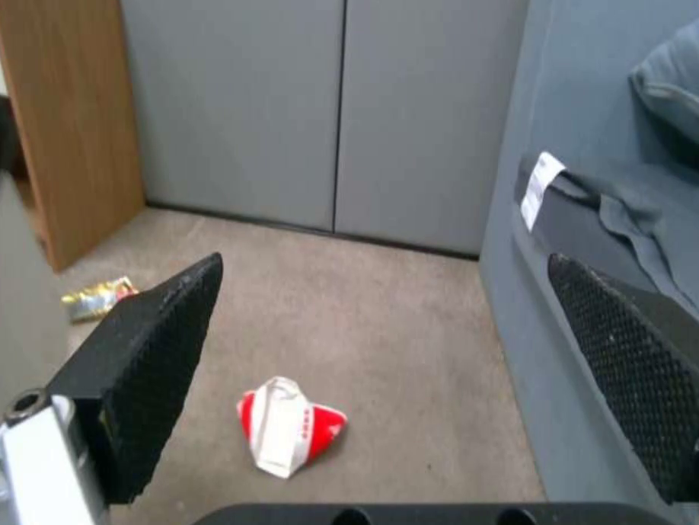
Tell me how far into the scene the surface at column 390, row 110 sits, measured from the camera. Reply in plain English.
The surface at column 390, row 110 is at a depth of 33.4 inches.
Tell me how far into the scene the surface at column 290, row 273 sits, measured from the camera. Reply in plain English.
The surface at column 290, row 273 is at a depth of 33.3 inches.
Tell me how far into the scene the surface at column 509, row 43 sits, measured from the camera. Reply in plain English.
The surface at column 509, row 43 is at a depth of 29.5 inches.
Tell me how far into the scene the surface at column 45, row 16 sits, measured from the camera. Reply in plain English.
The surface at column 45, row 16 is at a depth of 27.9 inches.
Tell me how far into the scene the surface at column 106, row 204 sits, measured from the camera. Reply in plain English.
The surface at column 106, row 204 is at a depth of 36.4 inches.
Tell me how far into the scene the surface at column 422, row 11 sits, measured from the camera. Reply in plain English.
The surface at column 422, row 11 is at a depth of 29.9 inches.
